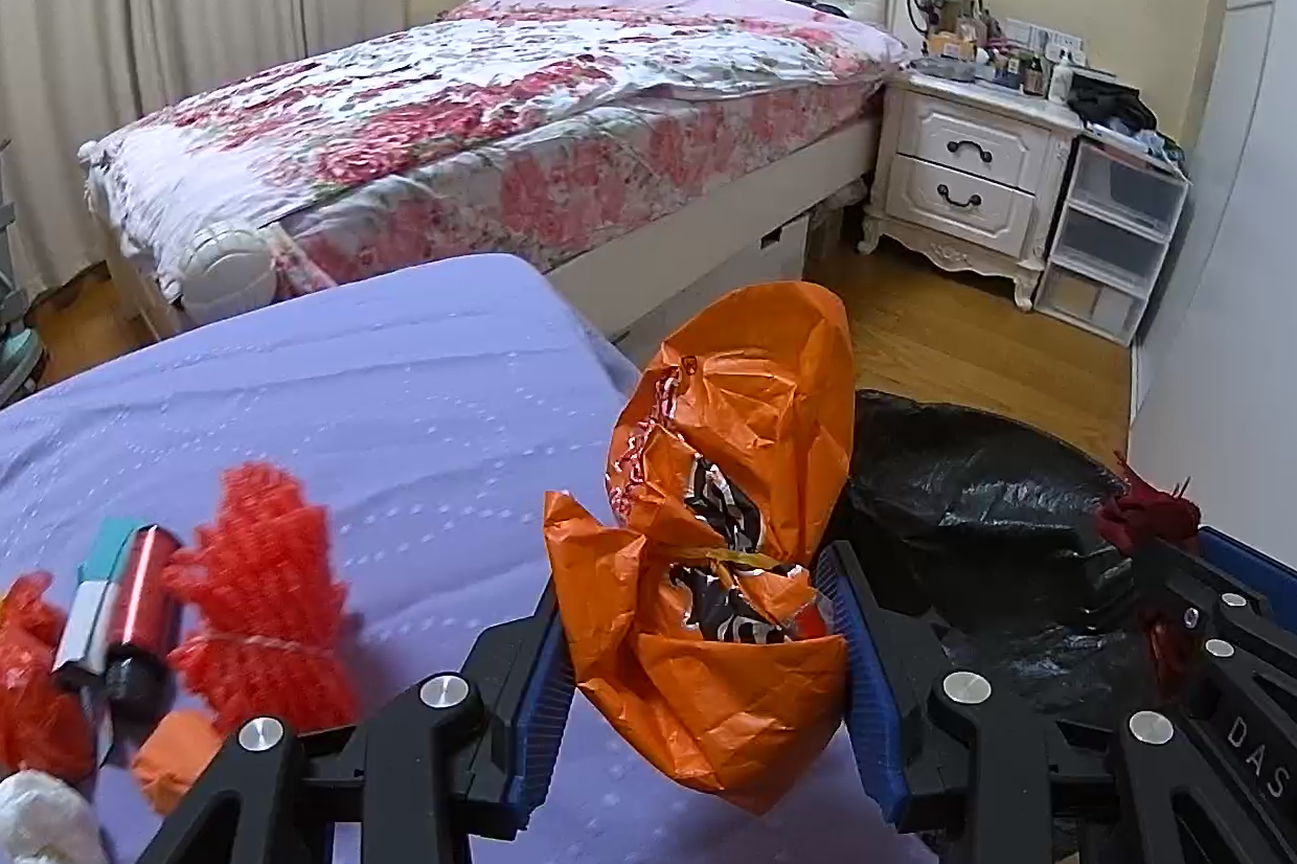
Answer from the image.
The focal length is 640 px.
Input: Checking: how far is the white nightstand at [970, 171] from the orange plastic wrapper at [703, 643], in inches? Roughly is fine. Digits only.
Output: 68
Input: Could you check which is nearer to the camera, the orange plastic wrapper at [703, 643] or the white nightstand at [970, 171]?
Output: orange plastic wrapper
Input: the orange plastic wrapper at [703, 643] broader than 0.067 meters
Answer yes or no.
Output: No
